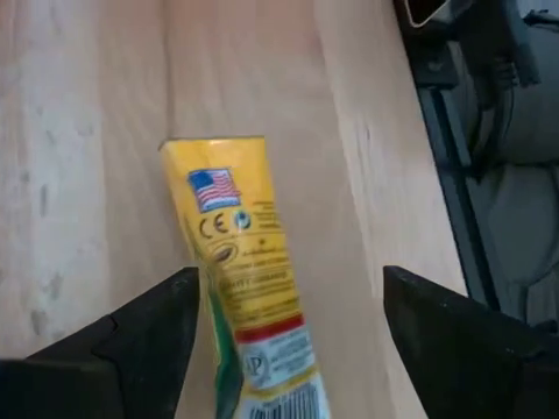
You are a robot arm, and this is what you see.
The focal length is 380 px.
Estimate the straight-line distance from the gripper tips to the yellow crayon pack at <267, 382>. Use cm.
2.9 centimeters
